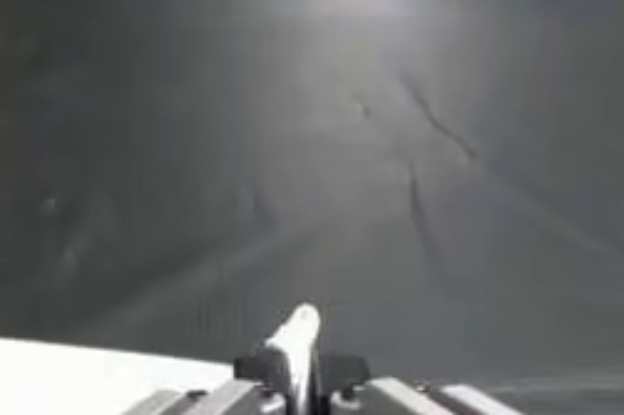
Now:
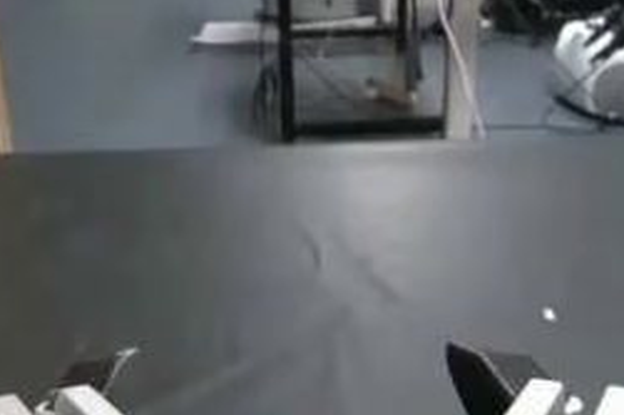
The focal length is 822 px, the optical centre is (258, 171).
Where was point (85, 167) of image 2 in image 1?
[56, 1]
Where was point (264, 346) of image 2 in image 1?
[308, 212]
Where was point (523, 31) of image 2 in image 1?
out of view
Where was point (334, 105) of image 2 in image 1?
out of view
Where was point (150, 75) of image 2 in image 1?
out of view
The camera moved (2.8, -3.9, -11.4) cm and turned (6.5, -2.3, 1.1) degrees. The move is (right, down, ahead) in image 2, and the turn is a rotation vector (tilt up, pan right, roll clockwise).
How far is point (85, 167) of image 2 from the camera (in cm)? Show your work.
Match in image 1: (56, 1)
Lens distortion: small
Corrected for the turn = (56, 1) rotated by (-6.5, 2.3, -1.1) degrees = (91, 101)
Parallax in y = 101 - 167 = -66 px
Pixels from centre = 101 - 171 = -70 px
Depth = (focal length * move down - pixels from centre * move ahead) / parallax = (822 * (-3.9) - (-70) * (-11.4)) / (-66) = (-3205.8 - 798) / (-66) = -4003.8 / (-66) = 60.7 cm
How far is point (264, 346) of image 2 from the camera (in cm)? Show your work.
Match in image 1: (308, 212)
Lens distortion: small
Corrected for the turn = (308, 212) rotated by (-6.5, 2.3, -1.1) degrees = (344, 305)
Parallax in x = 344 - 264 = 80 px
Pixels from centre = 344 - 258 = 86 px
Depth = (focal length * move right - pixels from centre * move ahead) / parallax = (822 * 2.8 - 86 * (-11.4)) / 80 = (2301.6 - (-980.4)) / 80 = 3282 / 80 = 41.0 cm
